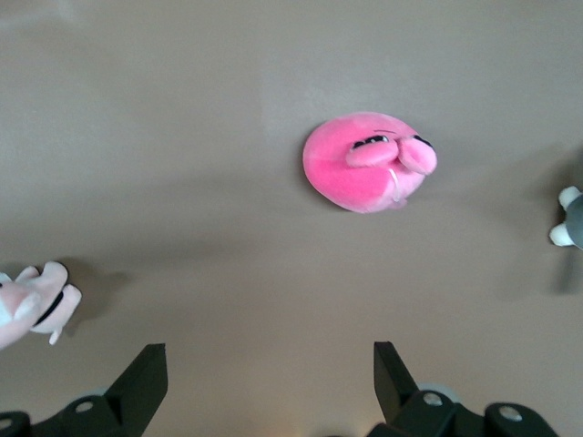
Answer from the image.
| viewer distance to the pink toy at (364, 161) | 17.1 inches |
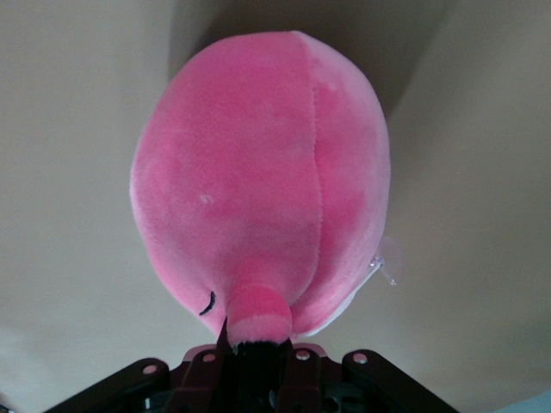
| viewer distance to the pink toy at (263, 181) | 5.9 inches |
